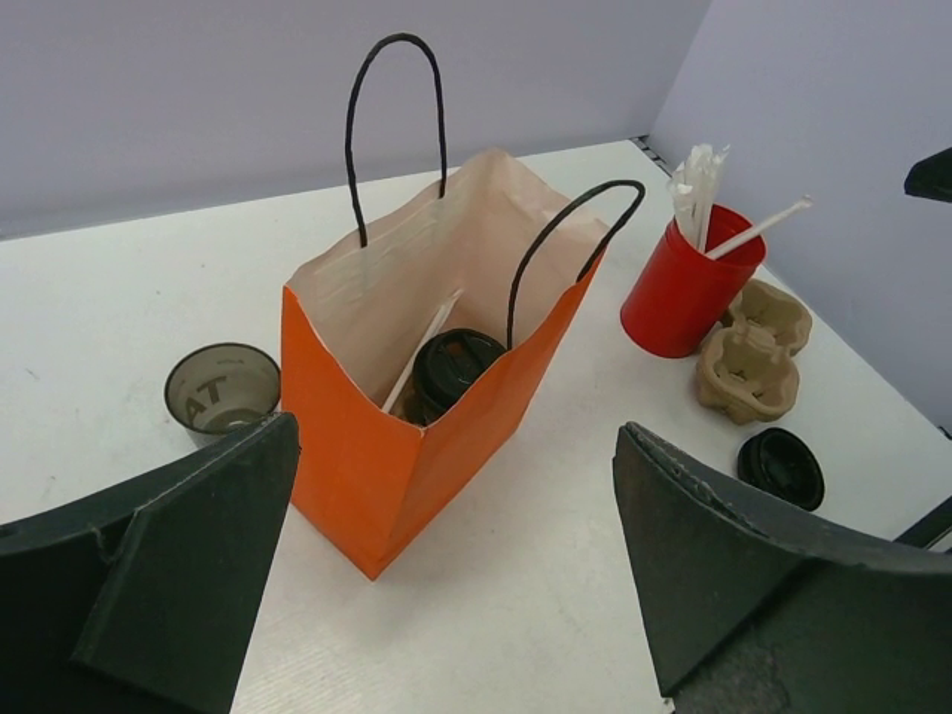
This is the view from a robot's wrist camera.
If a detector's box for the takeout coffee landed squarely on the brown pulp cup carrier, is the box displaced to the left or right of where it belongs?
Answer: right
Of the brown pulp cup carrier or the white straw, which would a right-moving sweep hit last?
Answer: the brown pulp cup carrier
